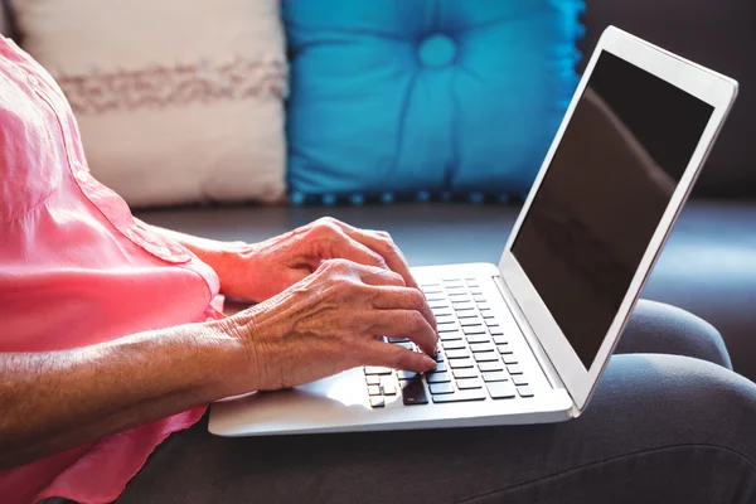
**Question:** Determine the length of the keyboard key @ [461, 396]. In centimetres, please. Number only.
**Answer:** 3

